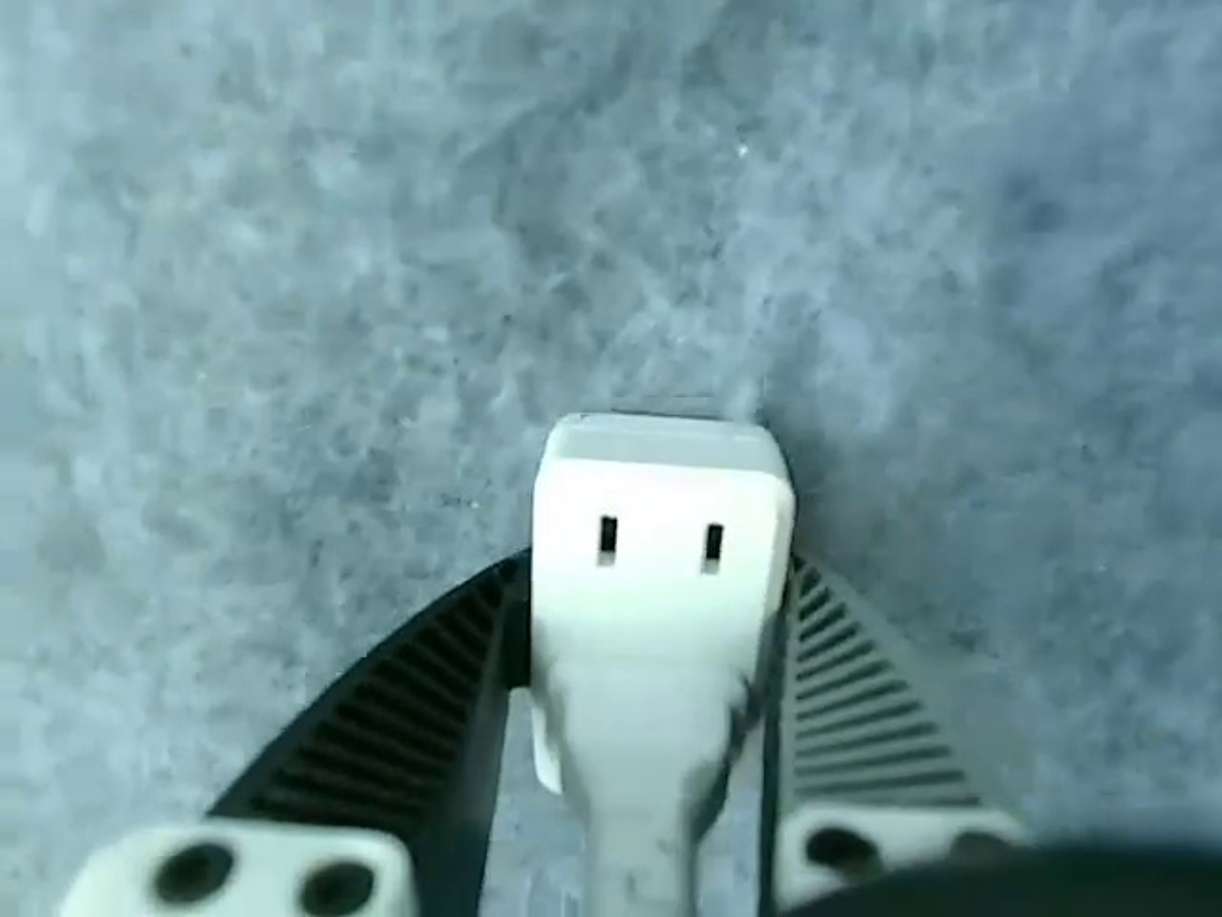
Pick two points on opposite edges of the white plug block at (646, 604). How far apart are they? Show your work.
True size ~ 3.2 cm
Edges: (533, 602), (775, 607)
Size in the image = sqrt((775 - 533)**2 + (607 - 602)**2) = 242 px
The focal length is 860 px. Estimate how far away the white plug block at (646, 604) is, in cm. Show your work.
Depth = focal length * true size / size in the image = 860 * 3.2 / 242 = 11.4 cm
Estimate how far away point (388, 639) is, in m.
0.107
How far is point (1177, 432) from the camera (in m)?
0.128
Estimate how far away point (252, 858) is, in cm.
7.4
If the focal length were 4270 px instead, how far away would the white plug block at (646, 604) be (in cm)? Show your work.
Depth = focal length * true size / size in the image = 4270 * 3.2 / 242 = 56.5 cm
